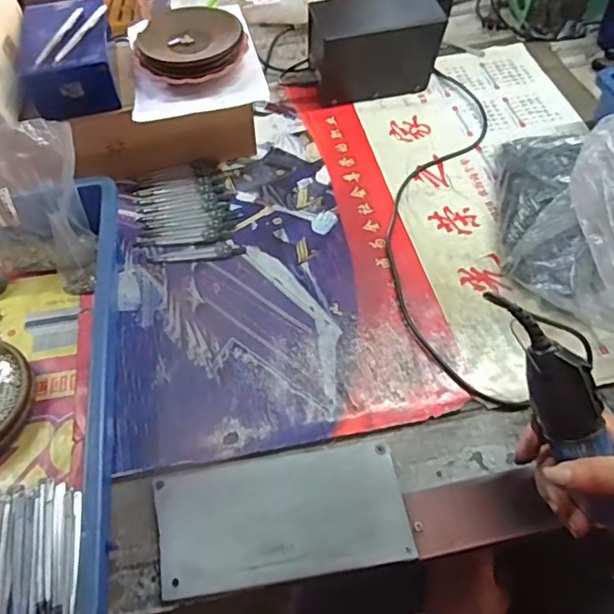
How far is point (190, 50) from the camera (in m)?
0.60
